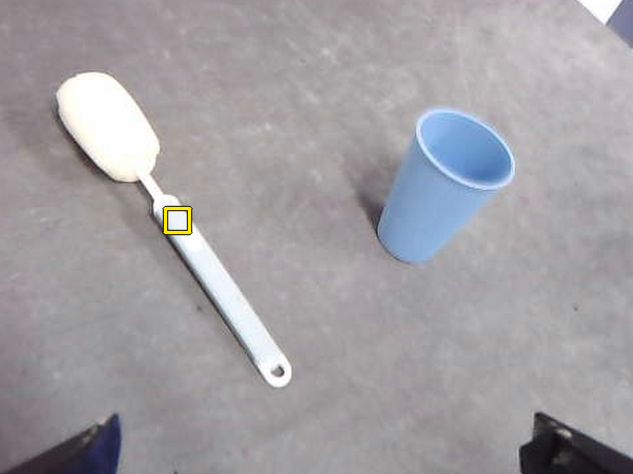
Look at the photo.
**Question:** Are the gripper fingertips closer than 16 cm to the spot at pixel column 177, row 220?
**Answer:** No

